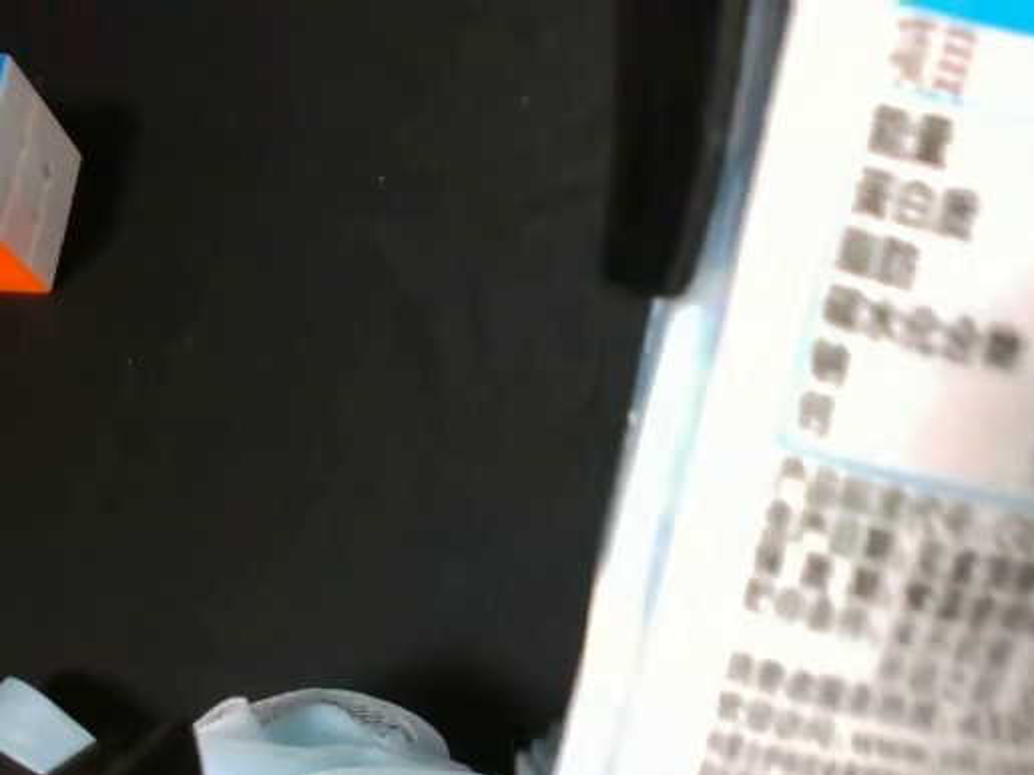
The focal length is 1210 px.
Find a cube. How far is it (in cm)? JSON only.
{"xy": [31, 203], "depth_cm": 40.0}
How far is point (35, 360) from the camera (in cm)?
40.8
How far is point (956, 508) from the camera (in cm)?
6.3
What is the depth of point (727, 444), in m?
0.063
